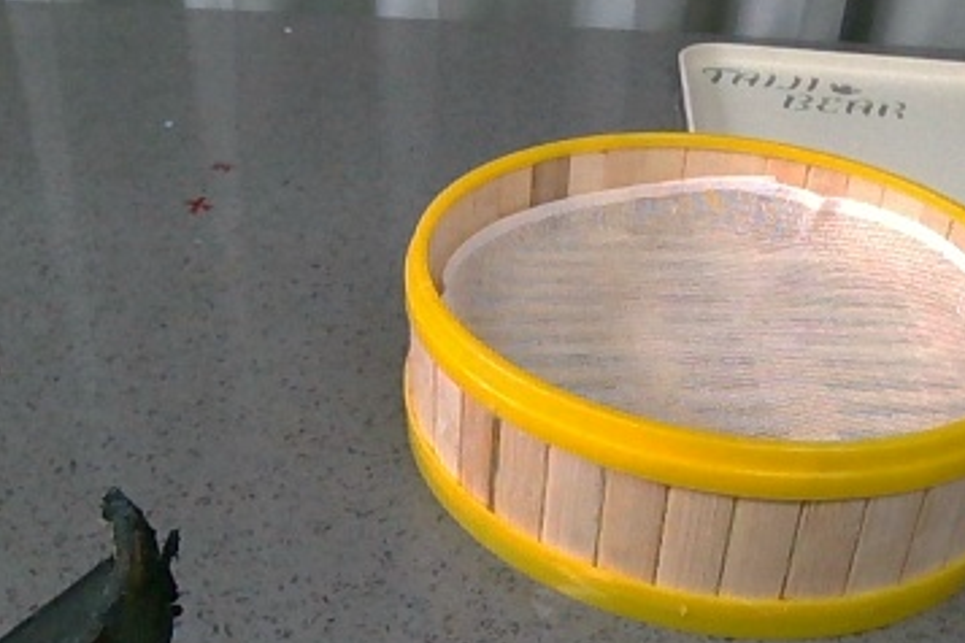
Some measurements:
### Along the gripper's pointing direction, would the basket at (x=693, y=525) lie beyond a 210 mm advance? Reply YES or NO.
NO

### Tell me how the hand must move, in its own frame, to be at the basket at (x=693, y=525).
0.039 m to the right; 0.114 m down; 0.148 m forward

